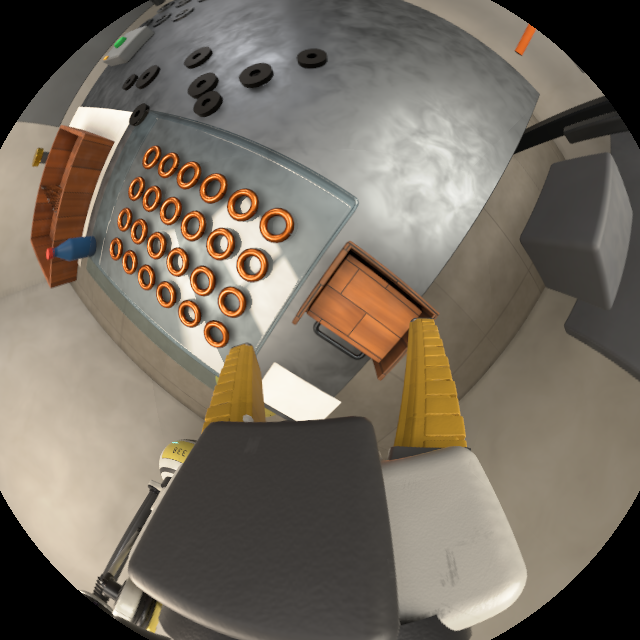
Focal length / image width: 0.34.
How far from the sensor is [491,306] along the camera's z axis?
1.129 metres

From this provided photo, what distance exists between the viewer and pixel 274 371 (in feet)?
1.527

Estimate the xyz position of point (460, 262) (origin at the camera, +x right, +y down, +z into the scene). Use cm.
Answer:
(82.4, -33.7, 106.9)

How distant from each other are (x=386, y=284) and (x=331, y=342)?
5.41 inches

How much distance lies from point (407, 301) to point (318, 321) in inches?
5.88

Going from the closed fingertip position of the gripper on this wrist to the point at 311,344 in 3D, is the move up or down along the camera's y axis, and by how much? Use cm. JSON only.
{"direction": "down", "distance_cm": 2.8}

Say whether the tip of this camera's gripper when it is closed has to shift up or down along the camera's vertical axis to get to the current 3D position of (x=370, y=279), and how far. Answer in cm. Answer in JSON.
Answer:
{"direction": "up", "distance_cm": 8.4}

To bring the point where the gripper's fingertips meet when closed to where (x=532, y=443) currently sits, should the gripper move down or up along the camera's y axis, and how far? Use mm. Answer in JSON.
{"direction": "down", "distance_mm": 648}

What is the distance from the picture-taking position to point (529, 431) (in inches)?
27.60

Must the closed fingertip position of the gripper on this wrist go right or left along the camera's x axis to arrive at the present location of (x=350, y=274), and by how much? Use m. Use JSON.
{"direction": "right", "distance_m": 0.038}

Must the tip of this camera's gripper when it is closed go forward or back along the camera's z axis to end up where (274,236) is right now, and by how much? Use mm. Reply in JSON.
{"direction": "forward", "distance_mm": 191}

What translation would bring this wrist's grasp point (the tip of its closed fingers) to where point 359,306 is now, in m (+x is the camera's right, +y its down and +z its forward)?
(0.054, -0.043, 0.175)

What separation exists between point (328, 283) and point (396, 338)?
5.82 inches

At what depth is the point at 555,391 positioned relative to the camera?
663 mm

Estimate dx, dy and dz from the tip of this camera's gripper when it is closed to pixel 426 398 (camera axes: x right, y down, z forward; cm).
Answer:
(3.1, 0.8, -9.6)

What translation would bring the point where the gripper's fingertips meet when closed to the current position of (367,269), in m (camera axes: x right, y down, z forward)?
(0.064, -0.099, 0.156)

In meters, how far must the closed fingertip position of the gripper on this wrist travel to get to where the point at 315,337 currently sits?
0.268

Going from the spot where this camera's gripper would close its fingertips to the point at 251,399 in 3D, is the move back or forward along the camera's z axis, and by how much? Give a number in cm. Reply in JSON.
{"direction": "back", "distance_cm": 7.1}

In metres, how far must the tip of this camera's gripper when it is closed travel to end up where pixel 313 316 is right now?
0.190

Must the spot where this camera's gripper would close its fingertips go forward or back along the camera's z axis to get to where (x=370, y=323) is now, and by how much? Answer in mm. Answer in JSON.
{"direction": "forward", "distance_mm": 183}
